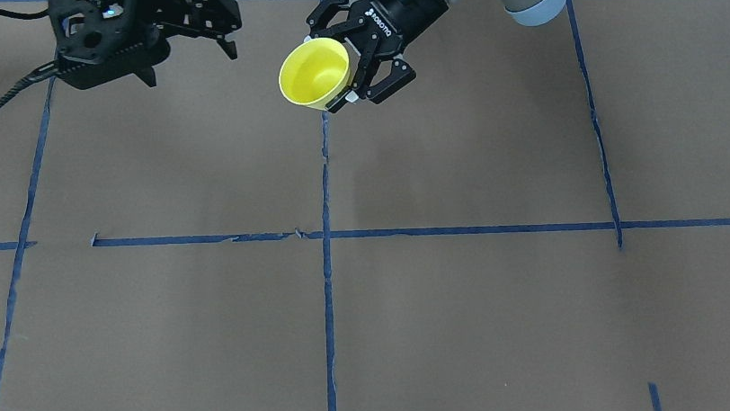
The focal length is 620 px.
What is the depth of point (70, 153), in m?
0.869
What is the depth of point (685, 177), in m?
0.890
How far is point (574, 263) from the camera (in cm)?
83.3
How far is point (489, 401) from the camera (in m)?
0.756
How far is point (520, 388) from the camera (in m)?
0.763
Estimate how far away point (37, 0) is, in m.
0.967
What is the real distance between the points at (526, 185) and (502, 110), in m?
0.122
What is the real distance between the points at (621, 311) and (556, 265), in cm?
9.9
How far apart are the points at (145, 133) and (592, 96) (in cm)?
66.2
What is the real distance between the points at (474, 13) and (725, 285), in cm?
53.5
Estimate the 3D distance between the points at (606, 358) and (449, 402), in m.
0.209
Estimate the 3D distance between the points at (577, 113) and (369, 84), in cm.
38.7
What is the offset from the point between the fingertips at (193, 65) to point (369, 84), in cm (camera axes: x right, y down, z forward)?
18.4, 1.5, 4.9
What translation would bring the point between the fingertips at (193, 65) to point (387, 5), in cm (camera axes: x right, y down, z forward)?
20.3, -6.7, 2.2
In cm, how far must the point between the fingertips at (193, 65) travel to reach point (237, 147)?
24.9
